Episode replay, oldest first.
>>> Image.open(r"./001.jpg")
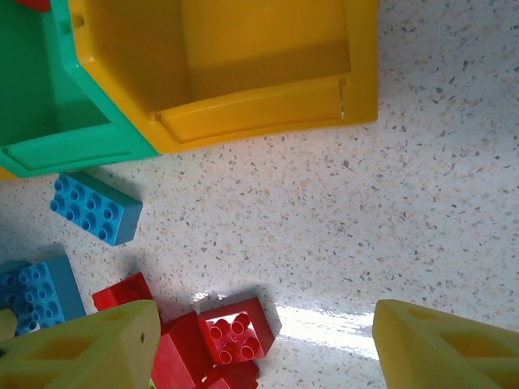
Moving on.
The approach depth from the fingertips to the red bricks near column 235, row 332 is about 2.8 inches.
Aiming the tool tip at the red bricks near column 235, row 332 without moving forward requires 0.7 inches left and 3.5 inches down.
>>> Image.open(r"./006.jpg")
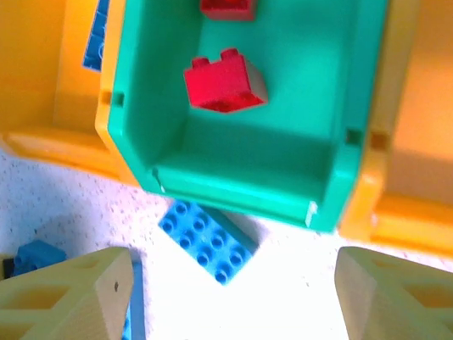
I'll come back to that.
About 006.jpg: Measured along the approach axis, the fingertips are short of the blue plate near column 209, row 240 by 3.8 inches.
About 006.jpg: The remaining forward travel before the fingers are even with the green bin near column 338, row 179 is 2.0 inches.
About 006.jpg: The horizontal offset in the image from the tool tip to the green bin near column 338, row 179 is 1.8 inches right.
